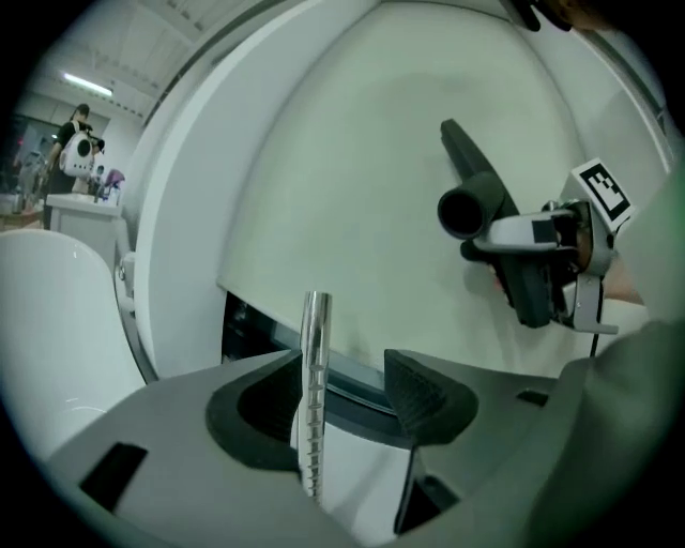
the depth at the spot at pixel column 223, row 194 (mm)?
Roughly 281 mm
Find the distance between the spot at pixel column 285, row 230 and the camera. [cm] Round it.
Roughly 29 cm
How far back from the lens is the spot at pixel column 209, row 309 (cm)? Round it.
Roughly 33 cm
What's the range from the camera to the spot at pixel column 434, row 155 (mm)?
Roughly 220 mm
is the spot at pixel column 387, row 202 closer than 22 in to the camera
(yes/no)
Yes
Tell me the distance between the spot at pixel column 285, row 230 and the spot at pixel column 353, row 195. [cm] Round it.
Roughly 14 cm
